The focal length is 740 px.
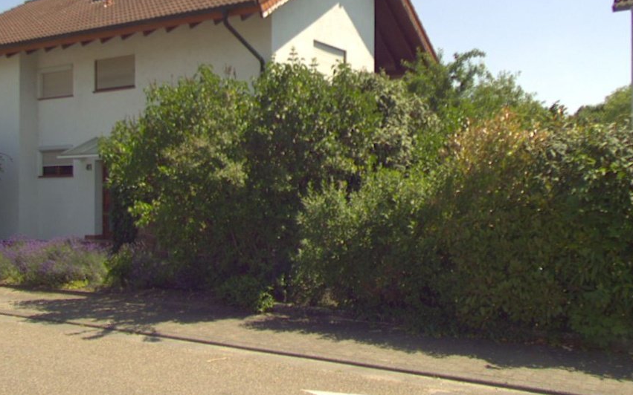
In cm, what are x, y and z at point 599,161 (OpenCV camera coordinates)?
(273, -34, 740)

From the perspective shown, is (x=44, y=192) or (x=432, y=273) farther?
(x=44, y=192)

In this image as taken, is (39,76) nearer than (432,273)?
No

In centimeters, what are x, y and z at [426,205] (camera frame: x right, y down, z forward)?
(121, 8, 834)

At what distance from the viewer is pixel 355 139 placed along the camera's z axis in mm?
10584

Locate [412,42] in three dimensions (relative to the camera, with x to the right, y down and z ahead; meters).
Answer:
(2.87, -4.57, 22.71)

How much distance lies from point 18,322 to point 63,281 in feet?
7.53

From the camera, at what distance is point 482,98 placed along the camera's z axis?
18.8 metres

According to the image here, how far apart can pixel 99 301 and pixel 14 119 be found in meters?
10.8

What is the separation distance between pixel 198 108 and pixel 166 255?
3.45 meters

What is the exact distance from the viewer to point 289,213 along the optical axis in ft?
32.6

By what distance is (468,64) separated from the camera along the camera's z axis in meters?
17.8

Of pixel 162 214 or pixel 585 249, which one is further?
pixel 162 214

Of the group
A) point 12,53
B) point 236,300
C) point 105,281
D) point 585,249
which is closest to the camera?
point 585,249

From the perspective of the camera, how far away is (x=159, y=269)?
1086 cm

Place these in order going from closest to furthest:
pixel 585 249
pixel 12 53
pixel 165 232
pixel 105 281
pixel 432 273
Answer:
1. pixel 585 249
2. pixel 432 273
3. pixel 105 281
4. pixel 165 232
5. pixel 12 53

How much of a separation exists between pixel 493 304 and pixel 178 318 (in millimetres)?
4128

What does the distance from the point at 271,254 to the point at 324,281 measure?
304 centimetres

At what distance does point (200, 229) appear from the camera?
37.4 ft

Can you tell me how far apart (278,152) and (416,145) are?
349 cm

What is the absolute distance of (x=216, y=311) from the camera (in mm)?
9861

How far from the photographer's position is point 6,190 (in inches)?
792

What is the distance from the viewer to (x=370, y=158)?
1195 cm
